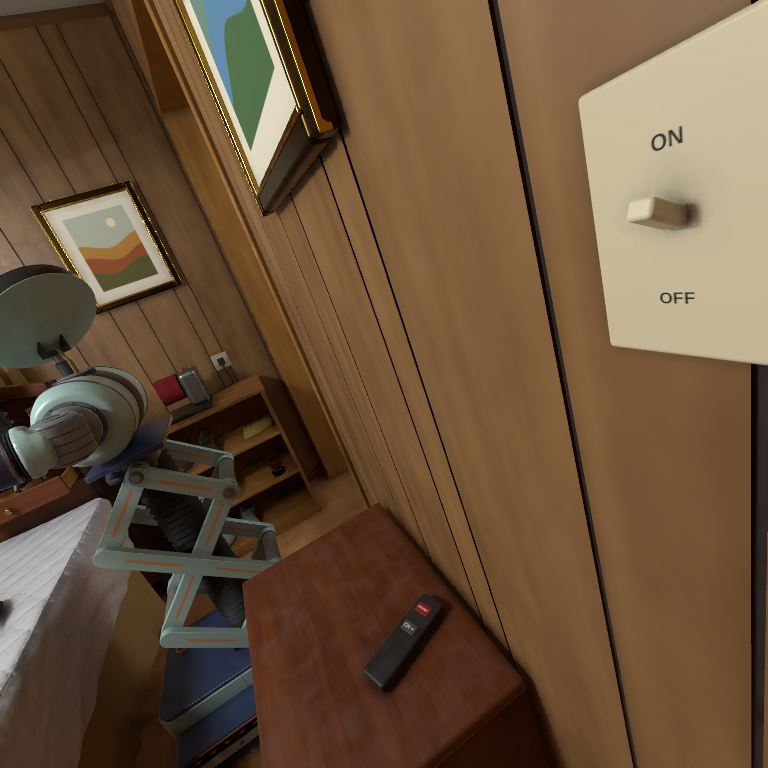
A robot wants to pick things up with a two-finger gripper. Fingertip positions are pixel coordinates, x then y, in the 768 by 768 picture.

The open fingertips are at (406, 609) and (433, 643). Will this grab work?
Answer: Yes

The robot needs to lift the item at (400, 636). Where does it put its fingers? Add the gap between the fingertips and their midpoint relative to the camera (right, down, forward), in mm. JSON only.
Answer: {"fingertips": [[387, 632], [423, 658]], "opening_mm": 87, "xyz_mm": [36, 456, 681]}

